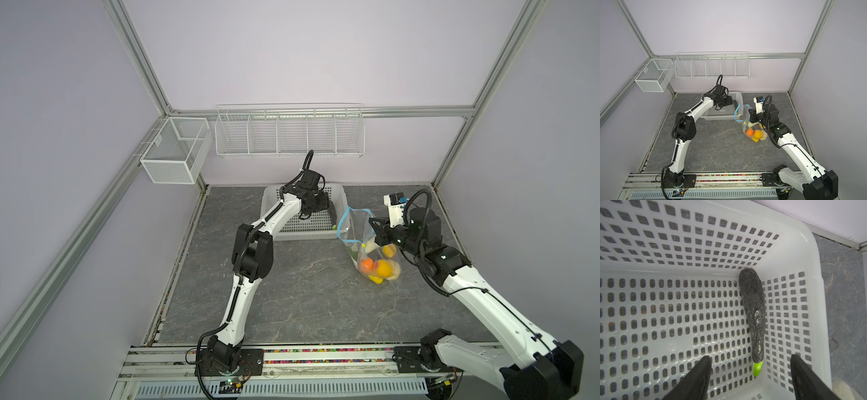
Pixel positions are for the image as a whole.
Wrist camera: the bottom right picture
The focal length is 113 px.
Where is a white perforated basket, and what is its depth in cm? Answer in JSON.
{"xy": [803, 243], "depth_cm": 13.4}
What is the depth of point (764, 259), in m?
0.168
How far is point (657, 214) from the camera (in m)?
0.087
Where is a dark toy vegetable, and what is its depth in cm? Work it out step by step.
Position in the image: (754, 312)
Endpoints: (747, 268), (763, 360)
Apparent size = sqrt((763 - 747)**2 + (360 - 268)**2) = 93 px
True size ~ 14.3 cm
Distance from the camera = focal length * true size / apparent size = 113 * 14.3 / 93 = 17.4 cm
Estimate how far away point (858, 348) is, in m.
0.388
